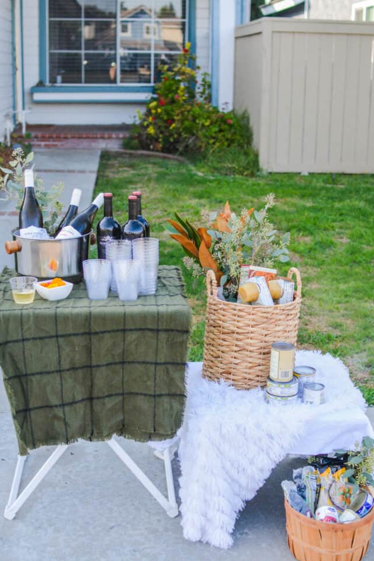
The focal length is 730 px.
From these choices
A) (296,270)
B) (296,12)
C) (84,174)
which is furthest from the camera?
(296,12)

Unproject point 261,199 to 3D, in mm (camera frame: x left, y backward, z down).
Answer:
(-813, -7935, -883)

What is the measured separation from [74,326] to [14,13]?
11.0 m

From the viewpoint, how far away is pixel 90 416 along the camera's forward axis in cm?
263

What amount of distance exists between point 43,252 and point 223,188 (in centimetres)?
579

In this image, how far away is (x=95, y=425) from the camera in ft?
8.68

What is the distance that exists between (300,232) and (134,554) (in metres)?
4.59

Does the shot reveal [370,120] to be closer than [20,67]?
Yes

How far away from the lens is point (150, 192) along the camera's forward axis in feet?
27.0

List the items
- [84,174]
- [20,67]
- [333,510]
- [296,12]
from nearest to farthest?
[333,510] → [84,174] → [20,67] → [296,12]

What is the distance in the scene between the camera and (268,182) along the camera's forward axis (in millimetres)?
8877

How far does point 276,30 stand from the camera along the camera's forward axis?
902 cm

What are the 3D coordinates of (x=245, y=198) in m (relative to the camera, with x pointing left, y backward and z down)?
(-0.64, -7.88, -0.88)

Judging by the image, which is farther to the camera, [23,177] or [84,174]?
[84,174]

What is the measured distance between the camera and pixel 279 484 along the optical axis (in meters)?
2.99

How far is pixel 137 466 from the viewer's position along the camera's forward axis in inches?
111

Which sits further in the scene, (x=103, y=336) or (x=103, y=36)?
(x=103, y=36)

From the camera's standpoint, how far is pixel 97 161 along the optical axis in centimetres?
993

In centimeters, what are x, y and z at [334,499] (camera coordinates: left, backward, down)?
(-50, -250, 75)

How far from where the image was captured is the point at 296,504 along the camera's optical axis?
2.54 meters

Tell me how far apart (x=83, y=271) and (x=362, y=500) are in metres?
1.31

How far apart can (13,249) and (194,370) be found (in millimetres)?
906

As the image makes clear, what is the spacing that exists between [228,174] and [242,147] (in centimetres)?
91
